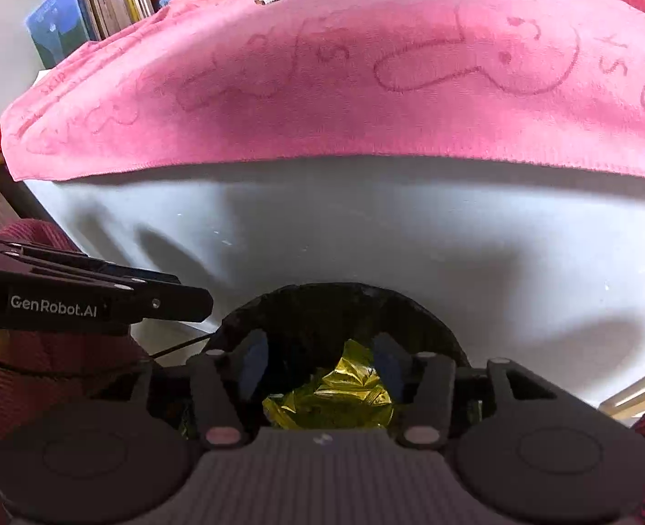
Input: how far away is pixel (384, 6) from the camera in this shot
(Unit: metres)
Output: 0.14 metres
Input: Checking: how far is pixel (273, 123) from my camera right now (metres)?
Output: 0.19 metres
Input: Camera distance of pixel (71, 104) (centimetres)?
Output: 27 centimetres
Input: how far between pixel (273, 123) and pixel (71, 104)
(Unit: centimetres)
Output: 28 centimetres
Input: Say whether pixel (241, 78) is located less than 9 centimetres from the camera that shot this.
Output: no
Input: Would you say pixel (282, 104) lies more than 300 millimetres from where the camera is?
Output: no
